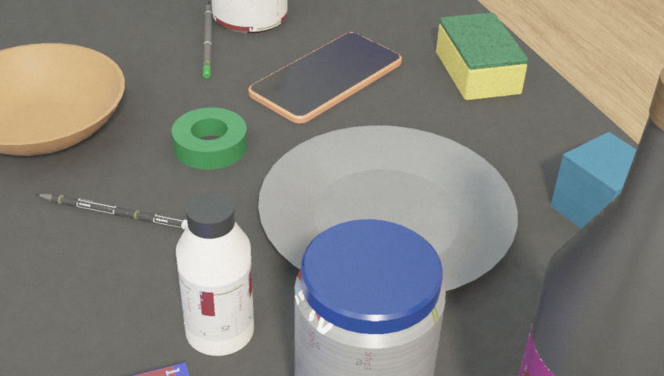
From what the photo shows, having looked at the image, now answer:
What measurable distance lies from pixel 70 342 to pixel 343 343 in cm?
23.5

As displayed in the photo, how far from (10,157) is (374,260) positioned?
16.25 inches

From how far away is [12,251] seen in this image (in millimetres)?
686

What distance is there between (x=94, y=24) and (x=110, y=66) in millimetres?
149

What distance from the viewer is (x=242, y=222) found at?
2.356 ft

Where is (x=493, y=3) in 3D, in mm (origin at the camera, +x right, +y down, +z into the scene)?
(491, -560, 2731)

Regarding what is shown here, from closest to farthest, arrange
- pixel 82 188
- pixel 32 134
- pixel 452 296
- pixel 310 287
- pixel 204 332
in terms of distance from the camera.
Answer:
pixel 310 287
pixel 204 332
pixel 452 296
pixel 82 188
pixel 32 134

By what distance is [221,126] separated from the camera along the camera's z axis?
79.5 cm

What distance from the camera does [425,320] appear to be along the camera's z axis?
0.487 meters

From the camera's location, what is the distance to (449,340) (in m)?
0.631

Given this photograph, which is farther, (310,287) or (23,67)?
(23,67)

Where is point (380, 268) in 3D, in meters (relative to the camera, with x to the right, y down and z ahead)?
(0.026, 0.044, 0.494)

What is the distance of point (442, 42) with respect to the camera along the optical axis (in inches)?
35.38

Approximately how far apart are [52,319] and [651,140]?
443 mm

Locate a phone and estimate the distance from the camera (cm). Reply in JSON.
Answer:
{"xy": [324, 77], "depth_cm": 86.7}

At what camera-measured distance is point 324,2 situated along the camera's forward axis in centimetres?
99.6

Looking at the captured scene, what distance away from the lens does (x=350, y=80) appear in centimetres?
86.4

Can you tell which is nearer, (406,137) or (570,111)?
(406,137)
